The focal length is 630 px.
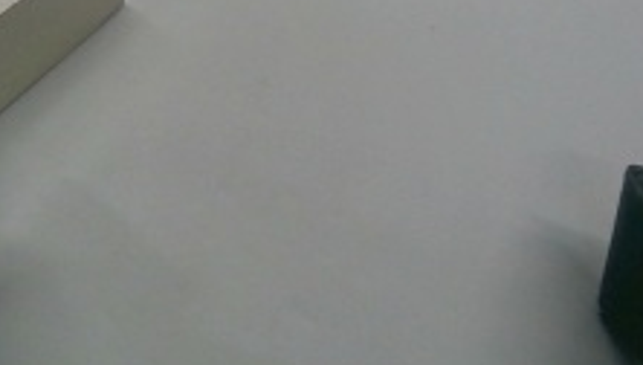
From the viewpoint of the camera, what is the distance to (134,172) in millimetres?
103

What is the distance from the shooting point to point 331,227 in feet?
0.338

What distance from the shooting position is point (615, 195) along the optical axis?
4.41 inches

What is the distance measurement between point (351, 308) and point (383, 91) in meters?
0.040

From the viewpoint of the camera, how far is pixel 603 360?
0.328ft

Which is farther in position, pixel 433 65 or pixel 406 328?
pixel 433 65

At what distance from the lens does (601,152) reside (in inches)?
4.53

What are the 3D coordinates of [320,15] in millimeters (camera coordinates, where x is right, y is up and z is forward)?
(-1, 32, 121)

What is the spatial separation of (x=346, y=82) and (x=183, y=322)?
5.1cm

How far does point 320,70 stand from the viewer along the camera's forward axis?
115mm

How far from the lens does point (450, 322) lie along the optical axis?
0.326 ft

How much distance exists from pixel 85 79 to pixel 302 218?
4.7 centimetres

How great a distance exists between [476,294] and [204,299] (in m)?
0.042

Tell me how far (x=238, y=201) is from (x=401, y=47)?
0.143 ft

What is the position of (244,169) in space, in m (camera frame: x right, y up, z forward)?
(-0.013, 0.002, 0.106)

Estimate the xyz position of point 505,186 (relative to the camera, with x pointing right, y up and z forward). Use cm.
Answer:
(3.0, -0.1, 11.0)

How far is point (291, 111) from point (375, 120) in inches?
0.58

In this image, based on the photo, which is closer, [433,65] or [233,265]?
[233,265]

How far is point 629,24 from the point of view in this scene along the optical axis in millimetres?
128

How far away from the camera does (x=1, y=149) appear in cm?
10.1
